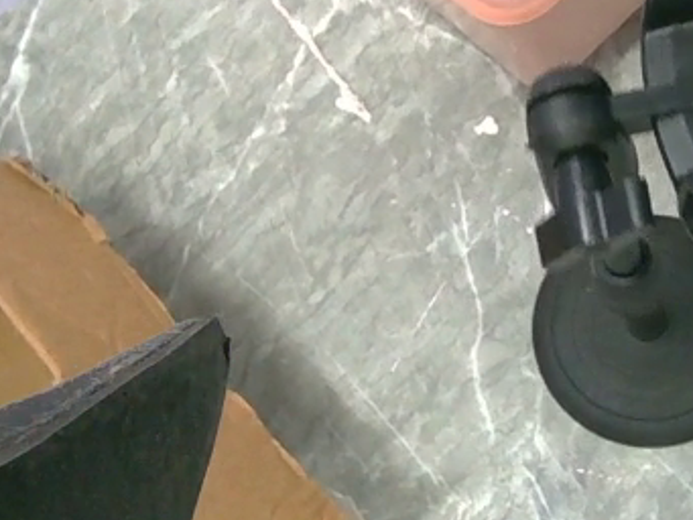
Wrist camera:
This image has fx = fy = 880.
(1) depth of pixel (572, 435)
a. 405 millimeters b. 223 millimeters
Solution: a. 405 millimeters
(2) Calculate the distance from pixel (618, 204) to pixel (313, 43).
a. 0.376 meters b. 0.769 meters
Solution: a. 0.376 meters
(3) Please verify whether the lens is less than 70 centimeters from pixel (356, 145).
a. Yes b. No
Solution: a. Yes
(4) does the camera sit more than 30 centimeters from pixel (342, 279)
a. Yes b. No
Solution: a. Yes
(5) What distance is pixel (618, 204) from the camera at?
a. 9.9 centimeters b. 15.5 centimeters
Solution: b. 15.5 centimeters
